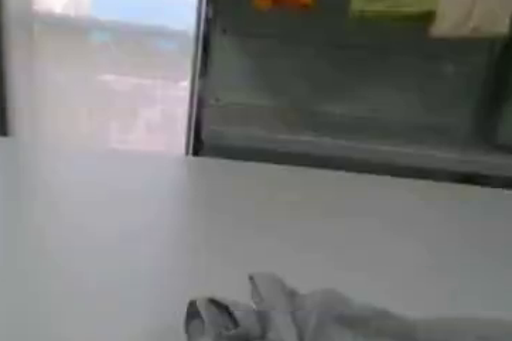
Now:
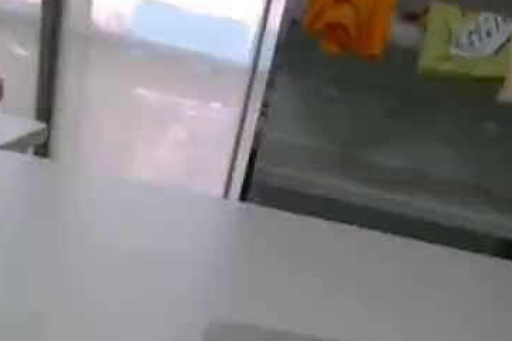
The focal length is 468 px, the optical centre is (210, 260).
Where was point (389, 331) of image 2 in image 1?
[295, 243]
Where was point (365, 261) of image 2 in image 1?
[287, 191]
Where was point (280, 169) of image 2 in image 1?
[235, 127]
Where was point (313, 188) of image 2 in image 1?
[263, 144]
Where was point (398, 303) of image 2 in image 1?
[310, 222]
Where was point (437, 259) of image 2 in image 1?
[361, 185]
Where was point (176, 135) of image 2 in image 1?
[132, 110]
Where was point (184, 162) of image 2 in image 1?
[144, 136]
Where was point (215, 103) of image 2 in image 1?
[166, 74]
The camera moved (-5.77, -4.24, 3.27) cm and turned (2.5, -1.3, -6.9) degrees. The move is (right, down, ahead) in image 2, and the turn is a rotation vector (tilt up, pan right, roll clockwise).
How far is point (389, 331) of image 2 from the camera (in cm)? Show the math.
In image 1: (295, 243)
Lens distortion: small
Without the rotation = (295, 243) rotated by (-2.5, 1.3, 6.9) degrees = (306, 274)
Shift in x = 306 - 389 = -83 px
Pixels from centre = 306 - 210 = 96 px
Depth = (focal length · move right - pixels from centre · move ahead) / shift = (468 · (-5.77) - 96 · 3.27) / (-83) = (-2700.36 - 313.92) / (-83) = -3014.28 / (-83) = 36.3 cm
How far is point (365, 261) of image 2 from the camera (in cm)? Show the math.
In image 1: (287, 191)
Lens distortion: small
Without the rotation = (287, 191) rotated by (-2.5, 1.3, 6.9) degrees = (304, 222)
Shift in x = 304 - 365 = -61 px
Pixels from centre = 304 - 210 = 94 px
Depth = (focal length · move right - pixels from centre · move ahead) / shift = (468 · (-5.77) - 94 · 3.27) / (-61) = (-2700.36 - 307.38) / (-61) = -3007.74 / (-61) = 49.3 cm
